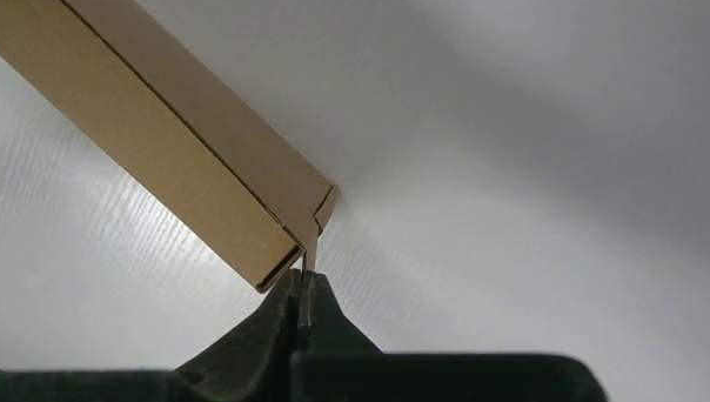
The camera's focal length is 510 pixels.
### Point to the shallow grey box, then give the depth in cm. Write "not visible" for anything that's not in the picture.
not visible

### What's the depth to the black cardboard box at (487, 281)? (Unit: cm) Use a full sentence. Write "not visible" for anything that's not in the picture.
not visible

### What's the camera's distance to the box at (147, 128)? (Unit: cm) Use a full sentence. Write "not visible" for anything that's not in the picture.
The depth of the box at (147, 128) is 15.8 centimetres.

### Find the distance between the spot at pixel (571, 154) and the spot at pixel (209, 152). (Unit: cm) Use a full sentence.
distance from the spot at pixel (571, 154) to the spot at pixel (209, 152) is roughly 20.3 centimetres

